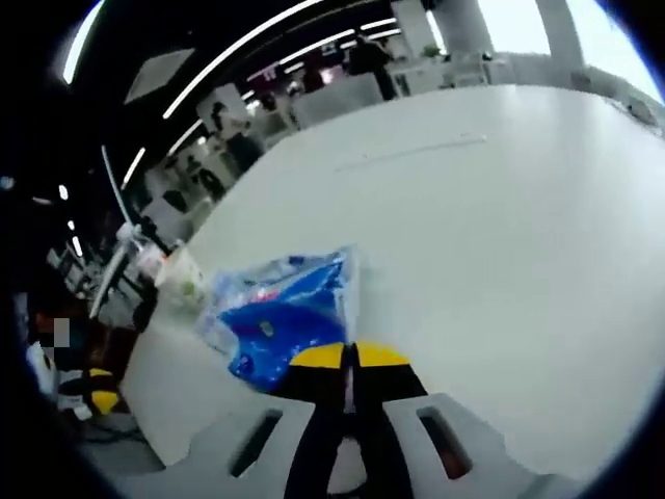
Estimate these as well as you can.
direct distance the blue bag at 282,312–the cup at 182,280 = 20.7 cm.
the cup at 182,280 vs the blue bag at 282,312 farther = The cup.
farther from camera (the point at 289,177 vs the point at 293,291) = The point at 289,177.
